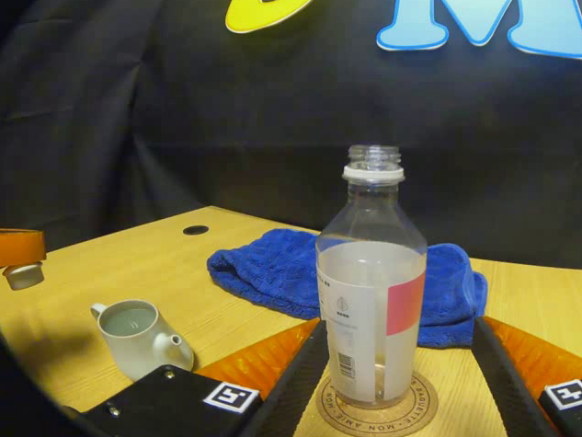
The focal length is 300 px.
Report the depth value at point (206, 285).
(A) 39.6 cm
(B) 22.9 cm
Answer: (A)
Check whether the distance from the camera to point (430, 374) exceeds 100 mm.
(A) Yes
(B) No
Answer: (A)
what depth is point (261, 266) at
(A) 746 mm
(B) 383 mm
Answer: (B)
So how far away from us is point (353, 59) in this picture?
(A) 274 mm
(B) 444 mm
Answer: (B)
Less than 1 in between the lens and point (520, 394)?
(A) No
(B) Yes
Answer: (A)
